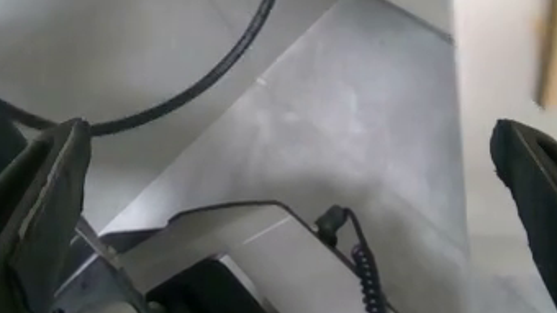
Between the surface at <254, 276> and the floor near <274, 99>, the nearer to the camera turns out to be the surface at <254, 276>.
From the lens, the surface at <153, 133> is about 93.8 cm away.
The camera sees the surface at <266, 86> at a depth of 106.5 cm.
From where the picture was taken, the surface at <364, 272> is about 58.8 cm away.
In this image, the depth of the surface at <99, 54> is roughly 77.0 cm.
